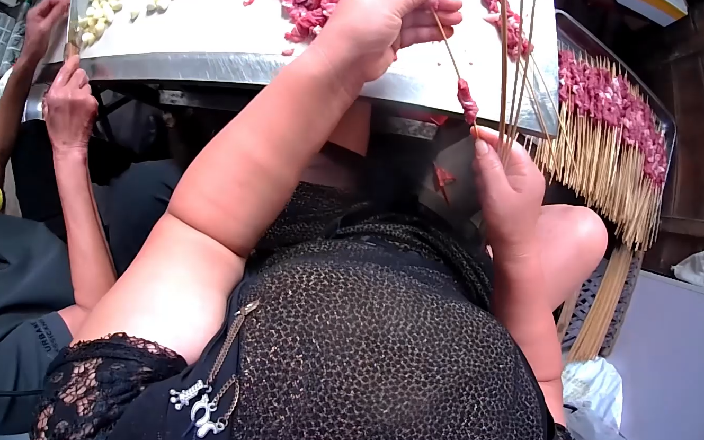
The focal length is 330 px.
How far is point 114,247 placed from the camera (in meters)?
0.366

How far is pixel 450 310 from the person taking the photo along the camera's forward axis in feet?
0.837

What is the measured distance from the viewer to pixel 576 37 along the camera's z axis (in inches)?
21.94

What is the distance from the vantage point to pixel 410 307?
245 mm

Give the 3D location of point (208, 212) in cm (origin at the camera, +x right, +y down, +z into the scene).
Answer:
(-11.7, -0.4, 24.9)

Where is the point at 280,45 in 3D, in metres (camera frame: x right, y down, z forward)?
(-0.082, -0.195, 0.324)

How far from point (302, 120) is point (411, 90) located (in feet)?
0.465

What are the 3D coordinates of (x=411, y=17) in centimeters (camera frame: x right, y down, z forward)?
(5.5, -18.1, 25.0)

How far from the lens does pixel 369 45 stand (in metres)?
0.218

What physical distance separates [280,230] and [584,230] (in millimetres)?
421

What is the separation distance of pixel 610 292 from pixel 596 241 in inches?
15.50

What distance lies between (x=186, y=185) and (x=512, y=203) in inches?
11.38

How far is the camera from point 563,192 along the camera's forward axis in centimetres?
51.1

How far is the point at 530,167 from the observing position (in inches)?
10.67

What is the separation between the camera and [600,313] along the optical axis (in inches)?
24.06

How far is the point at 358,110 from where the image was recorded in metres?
0.403
